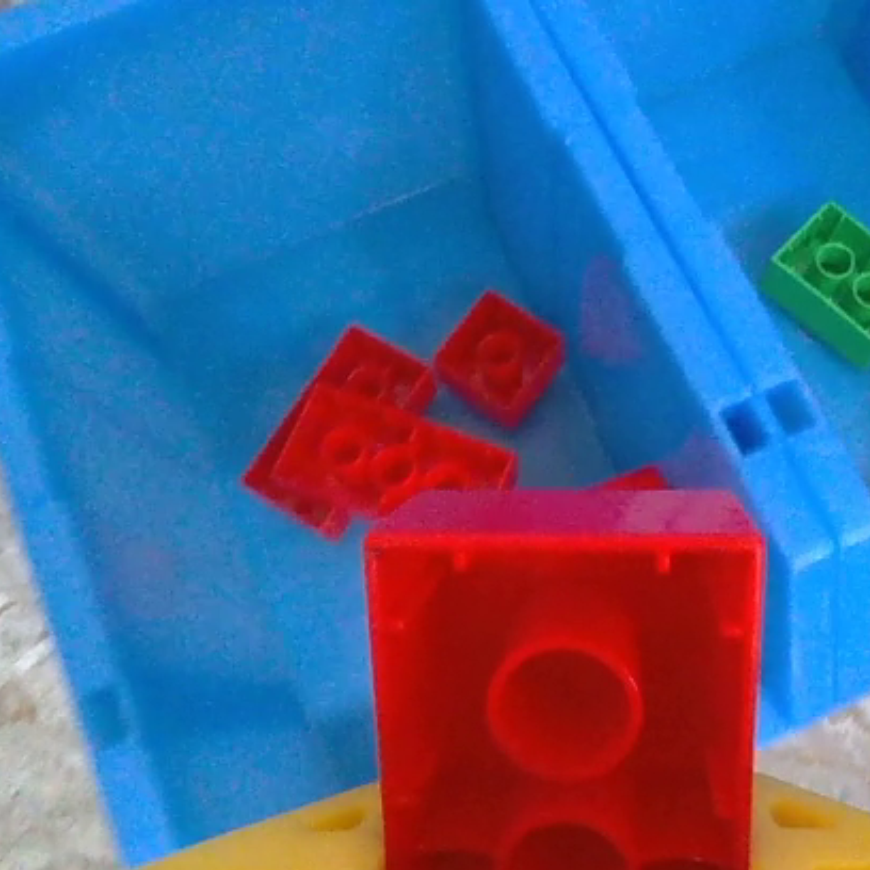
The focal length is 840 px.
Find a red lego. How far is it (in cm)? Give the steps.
Position in the image: (566, 634)
Opposite edges: (380, 756), (751, 756)
Size in the image = 751 - 380 = 371 px
Real size ~ 3.1 cm
Depth = focal length * real size / size in the image = 840 * 3.1 / 371 = 7.0 cm
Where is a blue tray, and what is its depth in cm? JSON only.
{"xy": [171, 190], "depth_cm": 25.8}
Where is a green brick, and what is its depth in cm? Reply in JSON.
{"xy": [854, 293], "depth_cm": 27.7}
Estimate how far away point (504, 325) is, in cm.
27.7
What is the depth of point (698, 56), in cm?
30.5
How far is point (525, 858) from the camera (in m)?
0.072
